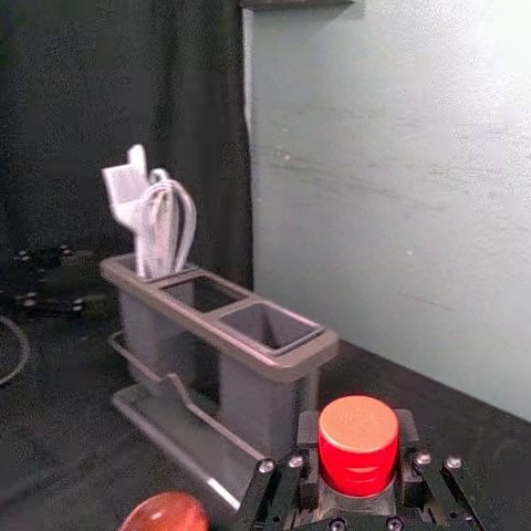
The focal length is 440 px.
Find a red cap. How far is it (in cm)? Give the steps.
Location: (358, 444)
Endpoints: (358, 395), (358, 497)
Size in pixels = 497 - 395 = 102 px
Real size ≈ 2.6 cm
Depth = focal length × real size / size in pixels = 440 × 2.6 / 102 = 11.2 cm
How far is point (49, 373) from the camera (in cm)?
48.9
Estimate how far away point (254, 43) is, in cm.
95.4
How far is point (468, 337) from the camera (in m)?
0.84
